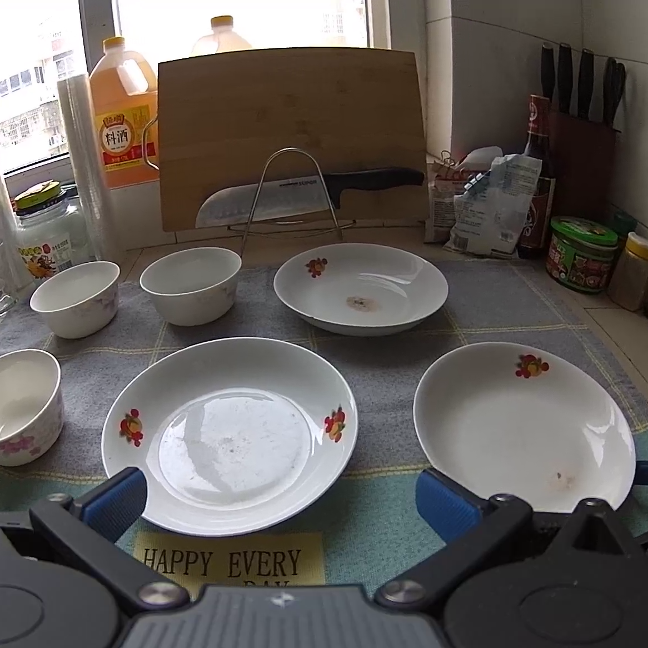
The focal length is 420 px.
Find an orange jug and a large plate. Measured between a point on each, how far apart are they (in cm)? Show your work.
Orange jug: at (124, 104), depth: about 47.5 cm
Large plate: at (238, 432), depth: about 30.2 cm
Difference across the image: about 47.6 cm
Depth difference = 47.5 - 30.2 = 17.3 cm
Distance = sqrt(difference across the image^2 + depth difference^2) = sqrt(47.6^2 + 17.3^2) = 50.6 cm
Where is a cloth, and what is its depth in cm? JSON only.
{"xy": [371, 533], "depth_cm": 23.7}
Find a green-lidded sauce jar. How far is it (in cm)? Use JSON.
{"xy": [581, 247], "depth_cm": 40.6}
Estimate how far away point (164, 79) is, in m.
0.43
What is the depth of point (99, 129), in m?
0.49
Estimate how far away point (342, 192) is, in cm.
48.0
